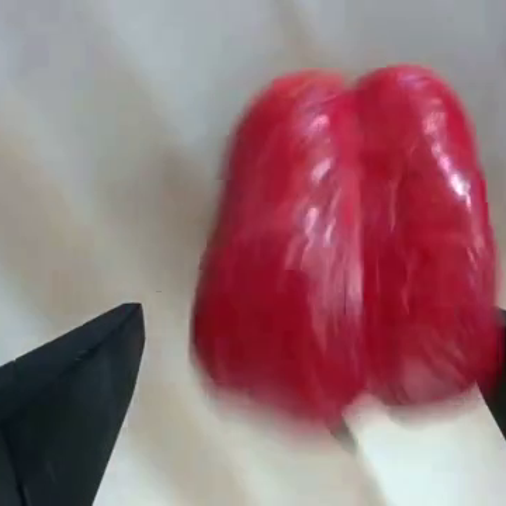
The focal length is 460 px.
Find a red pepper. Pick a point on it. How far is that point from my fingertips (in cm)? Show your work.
Where the fingertips would meet: at (317, 330), depth ≈ 10.9 cm
Red pepper: at (345, 309), depth ≈ 8.6 cm
Forward = object depth − fingertip depth = 8.6 − 10.9 = -2.3 cm
Right of the fingertips ≈ 0.3 cm
Down from the fingertips ≈ -0.8 cm
Distance = √(forward² + right² + down²) = √((-2.3)² + 0.3² + (-0.8)²) = 2.5 cm
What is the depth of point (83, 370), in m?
0.079
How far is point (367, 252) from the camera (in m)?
0.087
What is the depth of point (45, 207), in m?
0.144
